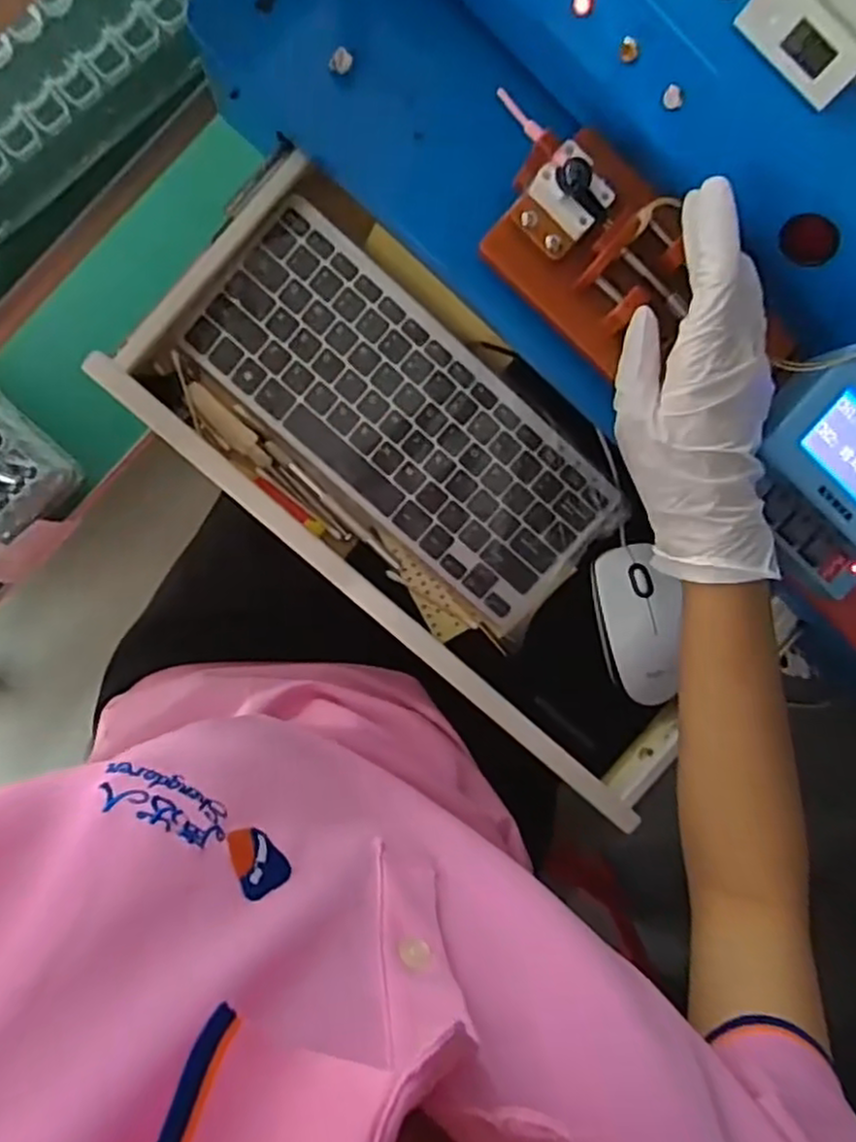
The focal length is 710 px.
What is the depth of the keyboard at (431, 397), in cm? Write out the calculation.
Edges: (228, 268), (562, 579)
Real size ≈ 29.1 cm
Size in pixels = √((562 - 228)² + (579 - 268)²) = 456 px
Distance = focal length × real size / size in pixels = 710 × 29.1 / 456 = 45.3 cm
